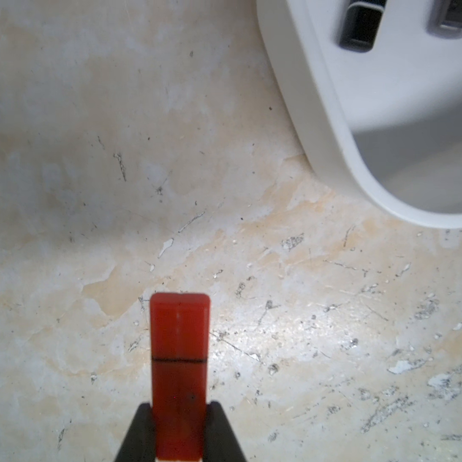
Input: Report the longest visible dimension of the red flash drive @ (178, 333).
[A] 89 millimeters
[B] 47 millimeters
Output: B
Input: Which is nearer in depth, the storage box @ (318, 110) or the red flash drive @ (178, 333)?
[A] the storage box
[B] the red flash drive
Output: B
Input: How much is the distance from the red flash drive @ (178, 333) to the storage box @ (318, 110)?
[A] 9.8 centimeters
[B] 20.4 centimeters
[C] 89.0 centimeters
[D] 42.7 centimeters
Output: A
